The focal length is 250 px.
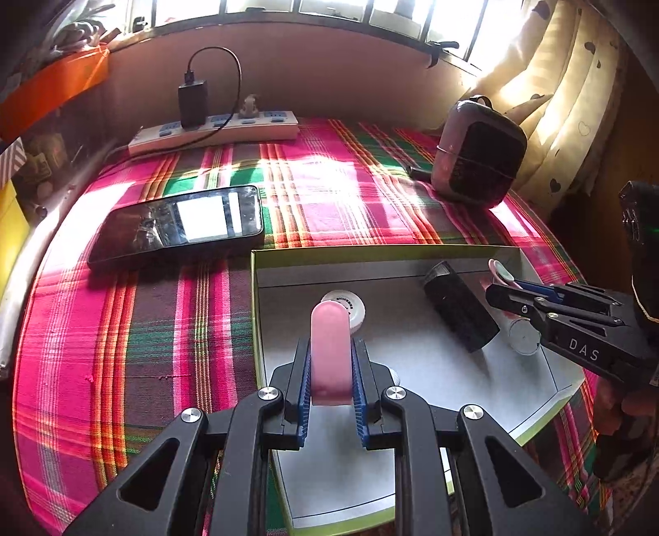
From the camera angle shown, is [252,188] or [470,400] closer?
[470,400]

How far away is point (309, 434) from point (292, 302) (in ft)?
0.27

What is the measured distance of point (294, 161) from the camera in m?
0.28

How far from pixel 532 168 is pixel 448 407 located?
0.80 metres

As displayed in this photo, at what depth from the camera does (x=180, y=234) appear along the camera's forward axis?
16.9 centimetres

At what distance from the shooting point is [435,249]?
6.77 inches

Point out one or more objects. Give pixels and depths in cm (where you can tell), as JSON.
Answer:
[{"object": "power strip", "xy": [249, 131], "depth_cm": 29.5}, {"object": "sunlit window", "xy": [288, 10]}, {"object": "green-rimmed box", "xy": [370, 249], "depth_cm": 15.9}]

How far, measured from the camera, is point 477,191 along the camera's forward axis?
26.6cm

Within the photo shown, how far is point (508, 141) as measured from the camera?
0.695 feet

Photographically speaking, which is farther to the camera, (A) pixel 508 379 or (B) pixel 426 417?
(A) pixel 508 379

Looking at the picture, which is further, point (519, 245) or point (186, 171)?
point (519, 245)

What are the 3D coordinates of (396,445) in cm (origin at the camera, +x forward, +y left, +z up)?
(6.5, -2.1, -5.2)

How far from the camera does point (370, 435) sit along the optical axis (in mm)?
64

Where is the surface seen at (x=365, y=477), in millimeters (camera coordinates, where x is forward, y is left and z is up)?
(104, -19, -104)

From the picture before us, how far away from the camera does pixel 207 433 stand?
2.40 inches

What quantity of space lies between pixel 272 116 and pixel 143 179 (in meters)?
0.21

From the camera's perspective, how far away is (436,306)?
172 mm

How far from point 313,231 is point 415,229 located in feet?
0.33
